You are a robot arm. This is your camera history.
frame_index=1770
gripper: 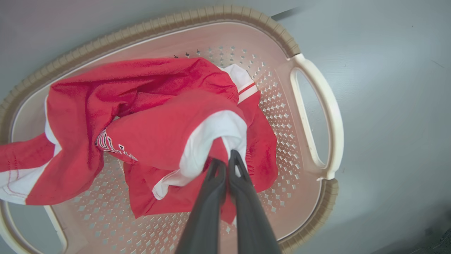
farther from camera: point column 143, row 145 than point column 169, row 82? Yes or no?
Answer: no
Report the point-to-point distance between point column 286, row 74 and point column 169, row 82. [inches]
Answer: approx. 4.6 in
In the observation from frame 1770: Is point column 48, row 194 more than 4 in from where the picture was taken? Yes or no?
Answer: yes
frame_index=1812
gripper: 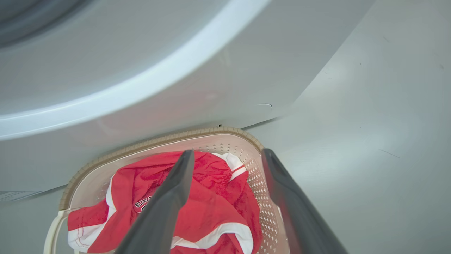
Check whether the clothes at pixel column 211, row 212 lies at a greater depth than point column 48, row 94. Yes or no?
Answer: yes
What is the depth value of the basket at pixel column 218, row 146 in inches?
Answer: approx. 11.0 in
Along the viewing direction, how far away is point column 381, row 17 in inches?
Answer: approx. 22.1 in
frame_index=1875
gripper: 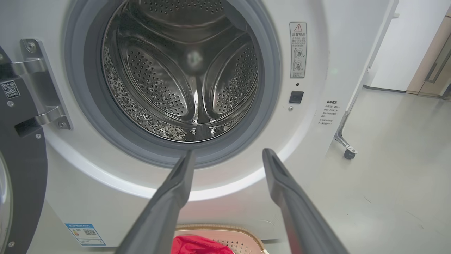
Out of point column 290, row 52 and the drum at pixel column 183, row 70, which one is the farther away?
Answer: the drum at pixel column 183, row 70
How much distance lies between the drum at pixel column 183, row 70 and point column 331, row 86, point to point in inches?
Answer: approx. 16.1 in
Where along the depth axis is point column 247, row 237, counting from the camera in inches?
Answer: approx. 15.5 in
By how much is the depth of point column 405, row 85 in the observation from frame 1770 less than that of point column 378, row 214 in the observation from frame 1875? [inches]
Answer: 13.6 in
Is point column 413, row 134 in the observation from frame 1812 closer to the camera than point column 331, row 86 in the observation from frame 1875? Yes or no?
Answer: no
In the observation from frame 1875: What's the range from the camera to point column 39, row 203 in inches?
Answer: approx. 9.3 in
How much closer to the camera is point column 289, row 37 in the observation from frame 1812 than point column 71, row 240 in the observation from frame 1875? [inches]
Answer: 11.7 in
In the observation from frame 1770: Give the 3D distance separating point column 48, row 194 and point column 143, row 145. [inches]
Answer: approx. 4.0 in
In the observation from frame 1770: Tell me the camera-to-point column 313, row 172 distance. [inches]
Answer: approx. 6.2 in
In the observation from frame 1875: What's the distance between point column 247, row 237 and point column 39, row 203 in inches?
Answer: approx. 15.3 in
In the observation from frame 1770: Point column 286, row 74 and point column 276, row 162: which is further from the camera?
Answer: point column 276, row 162
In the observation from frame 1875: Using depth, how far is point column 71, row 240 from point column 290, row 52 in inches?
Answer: approx. 27.8 in
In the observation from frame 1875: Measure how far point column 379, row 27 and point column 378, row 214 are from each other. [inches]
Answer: approx. 29.4 in
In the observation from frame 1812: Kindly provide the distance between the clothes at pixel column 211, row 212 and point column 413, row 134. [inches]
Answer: approx. 21.0 in
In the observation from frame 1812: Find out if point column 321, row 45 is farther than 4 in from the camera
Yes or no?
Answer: yes
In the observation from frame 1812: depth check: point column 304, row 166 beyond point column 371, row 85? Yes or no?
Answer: no
